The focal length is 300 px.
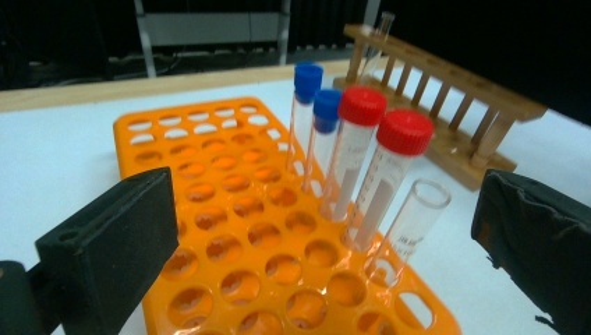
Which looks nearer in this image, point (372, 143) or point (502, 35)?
point (372, 143)

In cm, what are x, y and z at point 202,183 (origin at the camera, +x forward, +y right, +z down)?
(19.0, -5.8, 0.9)

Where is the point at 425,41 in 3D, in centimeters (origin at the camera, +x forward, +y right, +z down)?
(123.6, 53.5, -52.2)

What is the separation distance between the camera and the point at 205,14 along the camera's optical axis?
5.109ft

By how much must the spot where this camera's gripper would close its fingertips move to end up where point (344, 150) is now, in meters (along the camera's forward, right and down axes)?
(0.035, 0.015, -0.016)

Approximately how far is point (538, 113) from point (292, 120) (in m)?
0.213

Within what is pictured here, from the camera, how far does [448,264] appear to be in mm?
222

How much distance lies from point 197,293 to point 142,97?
0.299 meters

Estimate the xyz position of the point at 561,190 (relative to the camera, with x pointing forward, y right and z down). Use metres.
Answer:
(0.309, 0.273, 0.023)

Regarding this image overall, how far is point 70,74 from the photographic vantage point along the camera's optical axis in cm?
163.6

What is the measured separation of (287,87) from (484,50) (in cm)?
88.7

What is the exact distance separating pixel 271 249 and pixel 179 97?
0.282 m

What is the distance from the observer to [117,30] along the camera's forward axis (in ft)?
5.891

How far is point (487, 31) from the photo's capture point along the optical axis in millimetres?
977

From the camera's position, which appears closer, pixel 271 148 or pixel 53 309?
pixel 53 309

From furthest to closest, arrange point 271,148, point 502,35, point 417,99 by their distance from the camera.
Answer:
point 502,35 → point 417,99 → point 271,148

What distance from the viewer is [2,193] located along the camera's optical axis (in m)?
0.226

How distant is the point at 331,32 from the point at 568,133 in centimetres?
233.1

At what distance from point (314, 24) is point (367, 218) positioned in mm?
2496

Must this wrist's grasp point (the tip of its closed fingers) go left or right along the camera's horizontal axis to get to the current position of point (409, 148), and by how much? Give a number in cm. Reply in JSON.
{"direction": "right", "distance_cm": 3.4}

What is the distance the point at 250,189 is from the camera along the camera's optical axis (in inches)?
7.47

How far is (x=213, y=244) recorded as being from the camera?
0.158m

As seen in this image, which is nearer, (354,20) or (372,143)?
(372,143)

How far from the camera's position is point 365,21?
258.6 centimetres

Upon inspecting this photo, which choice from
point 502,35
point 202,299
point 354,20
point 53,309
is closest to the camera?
point 53,309

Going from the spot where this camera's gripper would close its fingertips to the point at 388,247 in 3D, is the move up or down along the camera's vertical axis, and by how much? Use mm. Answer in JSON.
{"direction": "down", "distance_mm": 29}

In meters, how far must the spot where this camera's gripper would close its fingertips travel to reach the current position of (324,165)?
0.065
